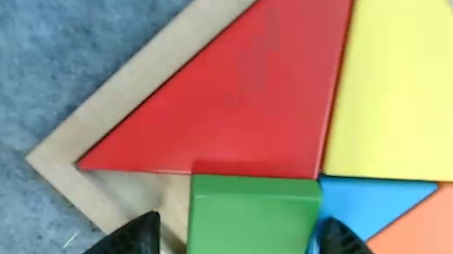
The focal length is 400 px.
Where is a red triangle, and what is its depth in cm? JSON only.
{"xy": [245, 110], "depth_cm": 10.5}
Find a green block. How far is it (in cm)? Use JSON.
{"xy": [253, 223], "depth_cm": 11.3}
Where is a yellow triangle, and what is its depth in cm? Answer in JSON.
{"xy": [399, 112], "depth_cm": 10.4}
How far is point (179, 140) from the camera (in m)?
0.109
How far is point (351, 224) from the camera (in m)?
0.119
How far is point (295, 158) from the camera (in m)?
0.111
